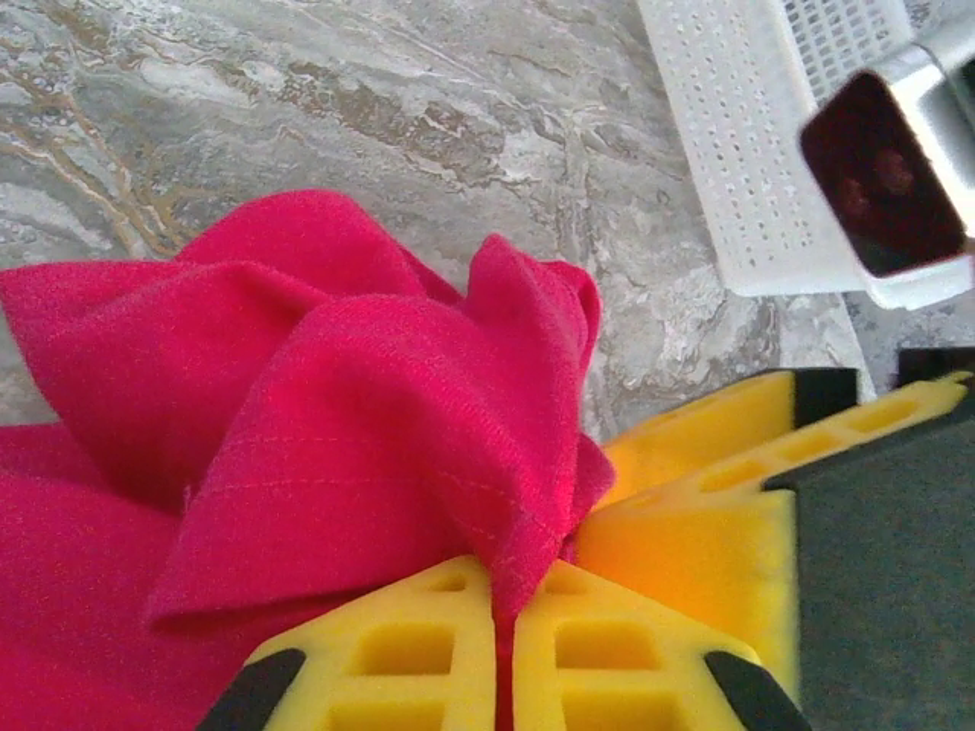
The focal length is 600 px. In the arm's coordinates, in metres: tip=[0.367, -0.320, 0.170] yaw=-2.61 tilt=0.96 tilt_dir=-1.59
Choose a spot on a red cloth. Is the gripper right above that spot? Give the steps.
Red cloth: at (299, 425)
Where the gripper would land: (250, 578)
Gap right in the picture ≈ -0.031 m (measured in the arm's xy plane; from this camera angle, the point appears right of the landing spot)
Gap up in the picture ≈ 0.024 m
Picture right, in the arm's axes = (cos(yaw), sin(yaw)) = (cos(-2.61), sin(-2.61)) = (-0.862, -0.507)
Picture up, in the arm's axes = (-sin(yaw), cos(yaw)) = (0.507, -0.862)
Move = gap right * picture right + gap up * picture up = -0.031 * (-0.862, -0.507) + 0.024 * (0.507, -0.862) = (0.039, -0.005) m
Target = tip + move = (0.367, -0.320) + (0.039, -0.005) = (0.406, -0.325) m
Length of the move = sqrt(0.039^2 + (-0.005)^2) = 0.039 m
Lined up (within 0.02 m)? 0.039 >= 0.02, so no
